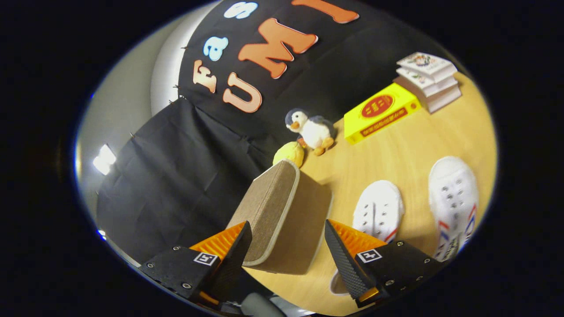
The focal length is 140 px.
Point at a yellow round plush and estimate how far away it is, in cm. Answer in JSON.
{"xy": [290, 153], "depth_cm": 60.3}
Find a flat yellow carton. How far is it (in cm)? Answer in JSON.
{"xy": [379, 112], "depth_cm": 32.6}
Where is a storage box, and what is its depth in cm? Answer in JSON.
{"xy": [282, 211], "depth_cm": 24.9}
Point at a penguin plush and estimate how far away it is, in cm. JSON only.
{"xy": [310, 128], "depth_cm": 52.3}
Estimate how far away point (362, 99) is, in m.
0.552
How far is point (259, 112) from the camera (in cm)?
89.7
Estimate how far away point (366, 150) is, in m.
0.346
